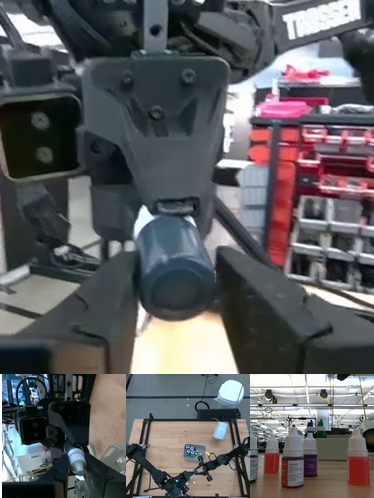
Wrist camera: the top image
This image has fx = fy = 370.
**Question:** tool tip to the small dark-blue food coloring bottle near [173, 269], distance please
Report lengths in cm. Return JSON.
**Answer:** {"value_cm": 1.4}

